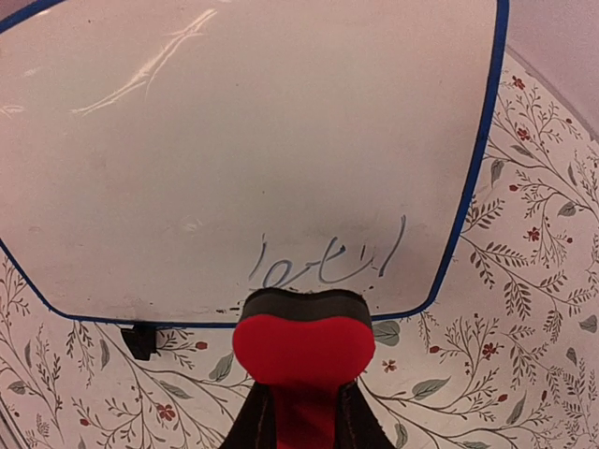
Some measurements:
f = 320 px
Query: How much further from the camera does pixel (x=468, y=224) appear to be than pixel (x=268, y=414) in cm? Format: JSON
Result: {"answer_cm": 16.6}
Query: Which one is closer up, pixel (x=87, y=390) or pixel (x=261, y=226)? Format: JSON
Result: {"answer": "pixel (x=261, y=226)"}
Query: Say whether pixel (x=476, y=190) sits closer to the lens than pixel (x=401, y=166) does. Format: JSON
Result: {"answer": false}
Query: Range to pixel (x=219, y=427) in cm? Format: JSON
Result: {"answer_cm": 20.5}
